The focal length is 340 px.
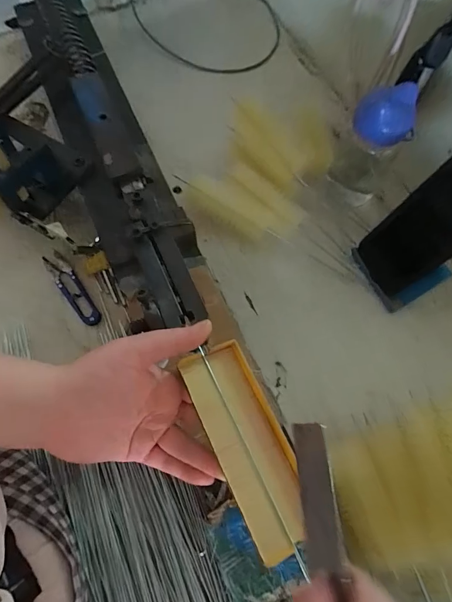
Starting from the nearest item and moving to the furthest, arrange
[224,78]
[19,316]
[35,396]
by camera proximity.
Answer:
[35,396], [19,316], [224,78]

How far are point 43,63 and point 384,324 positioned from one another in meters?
0.583

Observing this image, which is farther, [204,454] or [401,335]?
[401,335]

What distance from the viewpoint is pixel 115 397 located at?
8.41 inches

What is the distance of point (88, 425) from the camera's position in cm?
21.9

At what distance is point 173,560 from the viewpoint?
0.311 meters

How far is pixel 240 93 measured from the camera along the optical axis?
644 mm

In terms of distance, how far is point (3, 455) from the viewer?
308mm

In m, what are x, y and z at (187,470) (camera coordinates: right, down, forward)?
(-0.027, 0.122, 0.238)

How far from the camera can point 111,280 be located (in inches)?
17.19

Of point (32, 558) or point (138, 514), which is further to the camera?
point (138, 514)

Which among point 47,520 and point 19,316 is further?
point 19,316

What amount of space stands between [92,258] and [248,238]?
200 mm

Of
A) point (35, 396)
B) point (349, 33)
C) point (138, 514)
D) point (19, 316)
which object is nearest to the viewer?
point (35, 396)

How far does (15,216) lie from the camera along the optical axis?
1.281ft

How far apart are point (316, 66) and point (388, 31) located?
0.130m

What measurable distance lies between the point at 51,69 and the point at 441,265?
57.3 centimetres

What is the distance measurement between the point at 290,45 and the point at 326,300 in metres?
0.468

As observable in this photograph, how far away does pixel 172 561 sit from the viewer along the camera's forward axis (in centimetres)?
31.1

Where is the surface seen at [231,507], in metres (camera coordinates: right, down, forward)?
(0.005, 0.189, 0.301)

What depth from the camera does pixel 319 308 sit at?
436mm

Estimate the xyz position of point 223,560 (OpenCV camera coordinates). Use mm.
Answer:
(-2, 228, 285)

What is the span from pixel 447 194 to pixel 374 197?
6.26 inches
